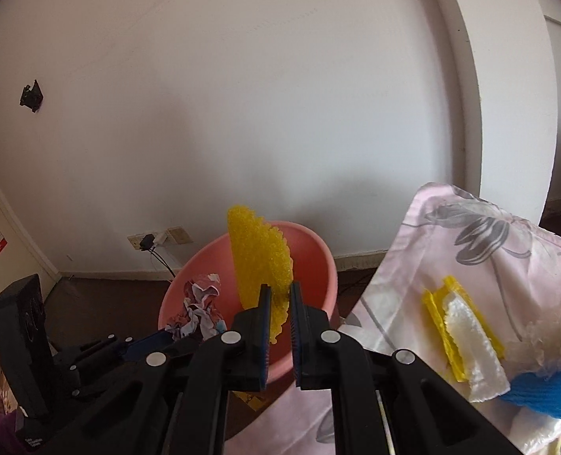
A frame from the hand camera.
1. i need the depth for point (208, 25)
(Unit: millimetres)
415 mm
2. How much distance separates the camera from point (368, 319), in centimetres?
20.3 cm
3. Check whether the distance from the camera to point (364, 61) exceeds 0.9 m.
No
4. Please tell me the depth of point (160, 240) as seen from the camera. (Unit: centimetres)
93.7 cm
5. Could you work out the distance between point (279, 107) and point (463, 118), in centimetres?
46.7 cm
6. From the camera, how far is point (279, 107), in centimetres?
54.4 cm
